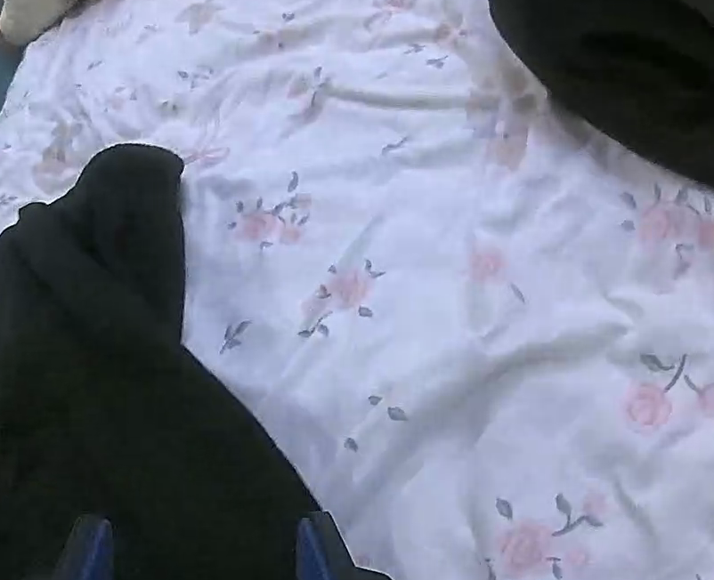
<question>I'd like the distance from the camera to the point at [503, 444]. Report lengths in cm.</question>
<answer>20.3 cm</answer>
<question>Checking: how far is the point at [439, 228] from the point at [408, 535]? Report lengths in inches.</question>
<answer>5.4 in</answer>
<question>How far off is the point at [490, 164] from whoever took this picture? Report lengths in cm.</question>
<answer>25.9 cm</answer>
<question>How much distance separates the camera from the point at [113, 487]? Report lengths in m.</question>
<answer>0.229 m</answer>
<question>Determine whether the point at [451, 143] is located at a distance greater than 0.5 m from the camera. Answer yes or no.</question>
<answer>No</answer>
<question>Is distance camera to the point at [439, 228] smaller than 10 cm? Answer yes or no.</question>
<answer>No</answer>
